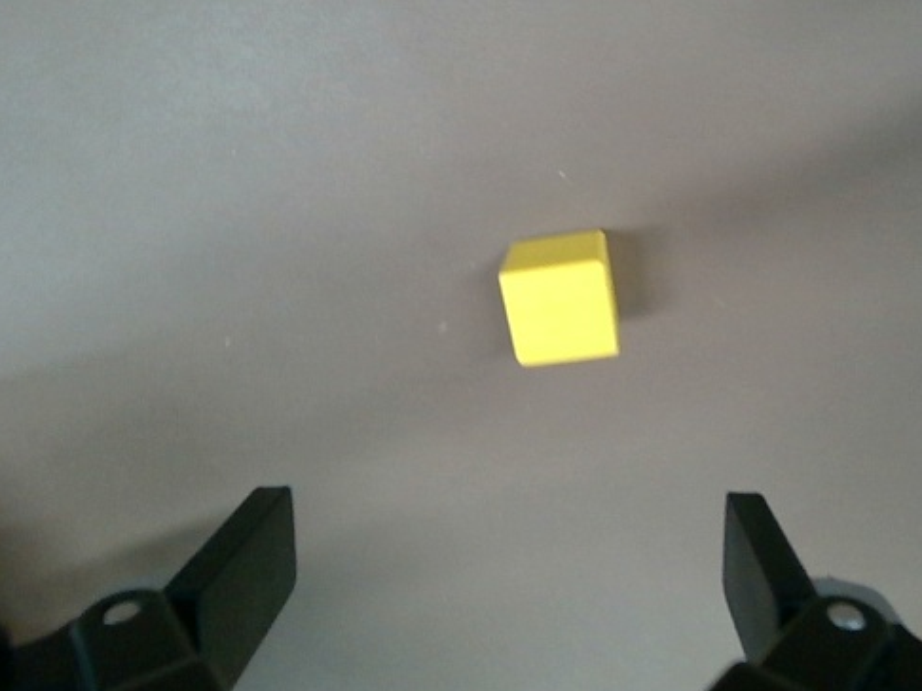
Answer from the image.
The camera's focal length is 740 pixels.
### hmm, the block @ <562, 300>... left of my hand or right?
right

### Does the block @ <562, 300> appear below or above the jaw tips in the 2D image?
above

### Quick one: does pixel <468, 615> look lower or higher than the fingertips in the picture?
lower

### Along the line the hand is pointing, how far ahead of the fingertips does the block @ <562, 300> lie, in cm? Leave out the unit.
18.4

